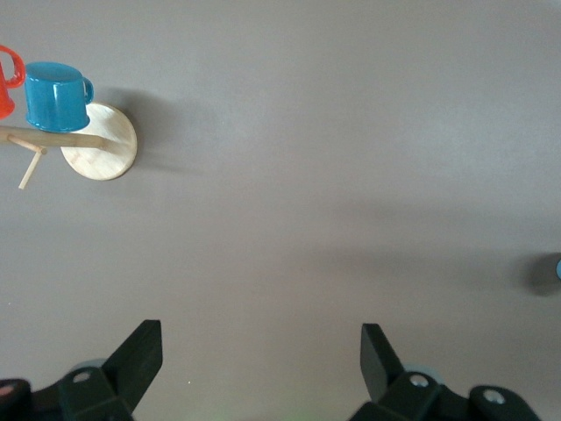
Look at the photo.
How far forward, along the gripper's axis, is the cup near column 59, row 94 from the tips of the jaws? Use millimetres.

284 mm

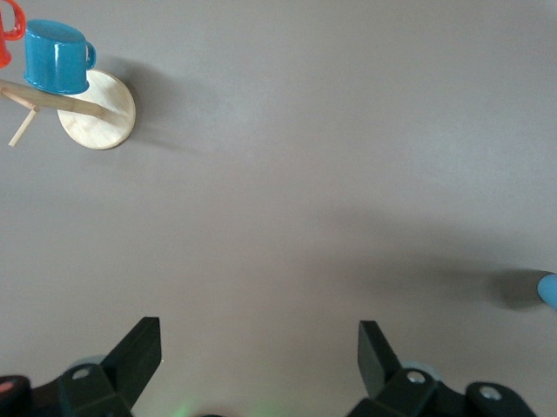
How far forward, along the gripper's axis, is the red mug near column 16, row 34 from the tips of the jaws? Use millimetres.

216 mm

